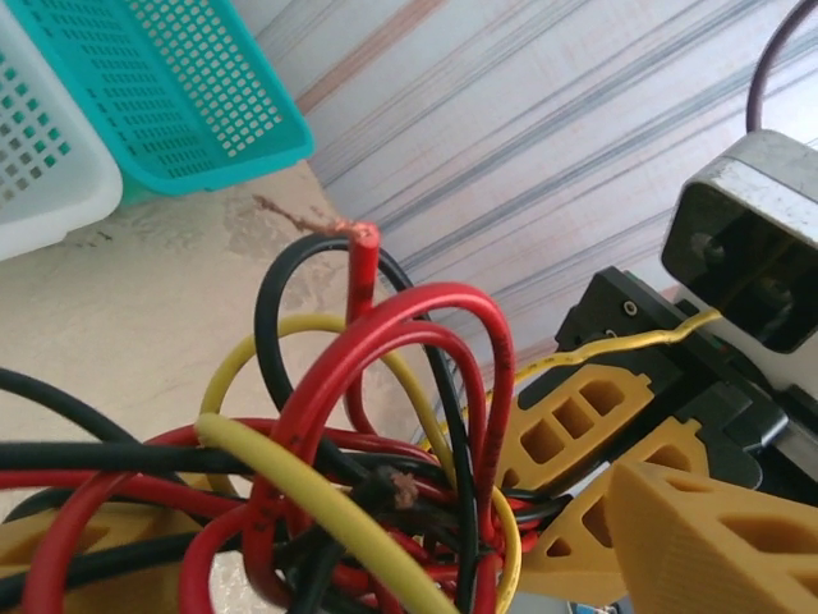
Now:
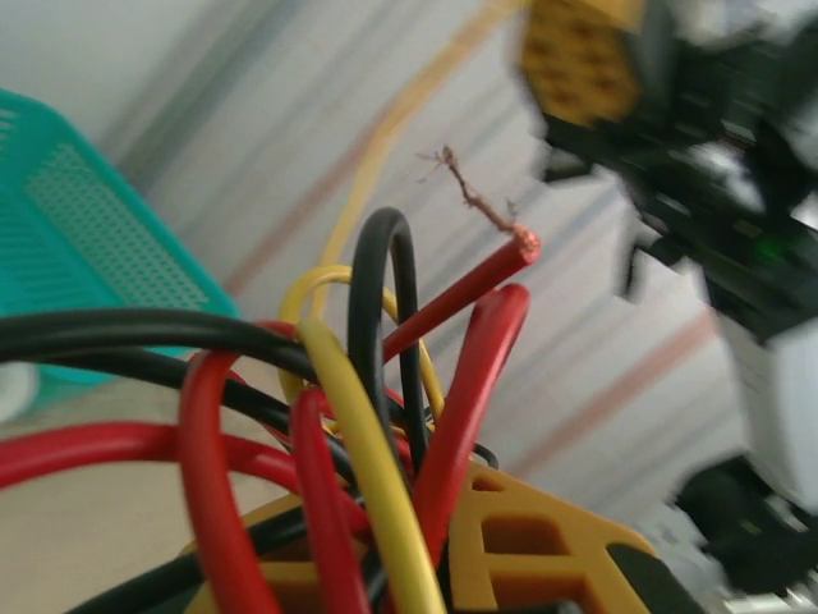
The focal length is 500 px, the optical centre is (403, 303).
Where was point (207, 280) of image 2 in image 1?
[283, 97]
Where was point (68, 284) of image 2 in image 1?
[141, 76]
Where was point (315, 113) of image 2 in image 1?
out of view
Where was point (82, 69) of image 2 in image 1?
out of view
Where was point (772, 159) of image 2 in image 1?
out of view
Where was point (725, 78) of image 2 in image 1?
moved
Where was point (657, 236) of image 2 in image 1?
moved
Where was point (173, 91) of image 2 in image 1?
out of view
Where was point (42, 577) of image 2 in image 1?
[126, 360]
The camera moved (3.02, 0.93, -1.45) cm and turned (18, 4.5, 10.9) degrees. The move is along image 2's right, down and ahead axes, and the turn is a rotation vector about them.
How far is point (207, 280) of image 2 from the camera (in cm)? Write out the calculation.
Same point in image 1: (283, 97)
Lens distortion: small
With the camera's turn undone = (283, 97) rotated by (-18, -4.5, -10.9) degrees = (229, 289)
Parallax in x = 229 − 207 = 22 px
Pixels from centre = 229 − 403 = -174 px
Depth = (focal length × move right − pixels from centre × move ahead) ÷ parallax = (500 × 3.02 − (-174) × (-1.45)) ÷ 22 = (1510 − 252.3) ÷ 22 = 1257.7 ÷ 22 = 57.2 cm
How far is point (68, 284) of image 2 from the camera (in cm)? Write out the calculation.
Same point in image 1: (141, 76)
Lens distortion: small
With the camera's turn undone = (141, 76) rotated by (-18, -4.5, -10.9) degrees = (87, 294)
Parallax in x = 87 − 68 = 19 px
Pixels from centre = 87 − 403 = -316 px
Depth = (focal length × move right − pixels from centre × move ahead) ÷ parallax = (500 × 3.02 − (-316) × (-1.45)) ÷ 19 = (1510 − 458.2) ÷ 19 = 1051.8 ÷ 19 = 55.4 cm
